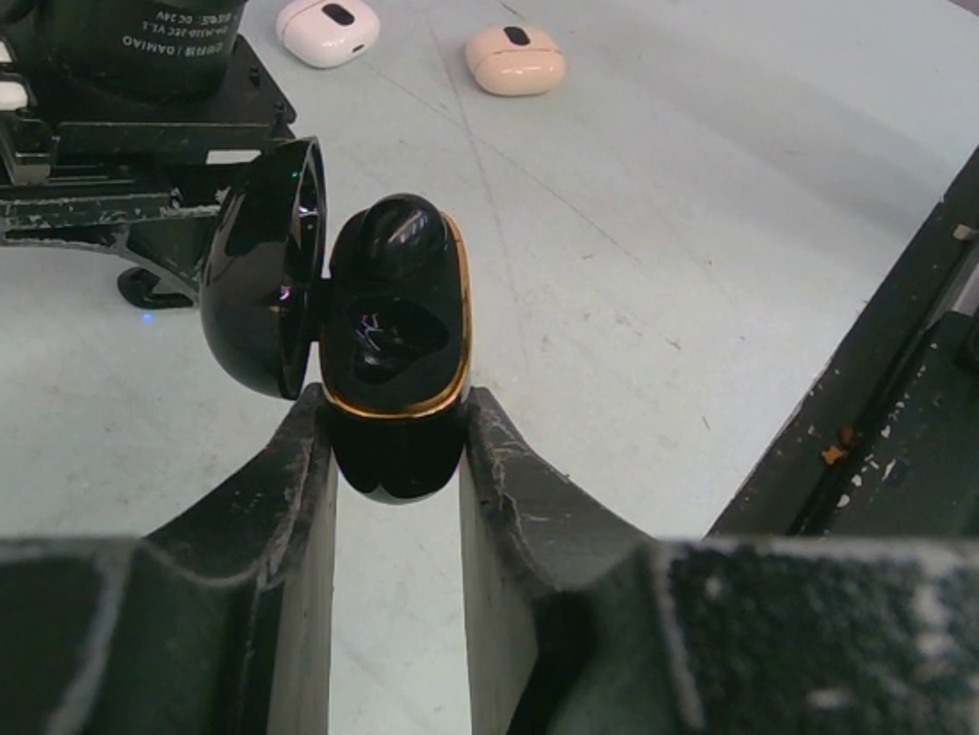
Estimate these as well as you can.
required jaw opening for the beige earbud at (517, 63) = 5.4cm.
the beige earbud at (517, 63) distance to camera = 41.4cm.
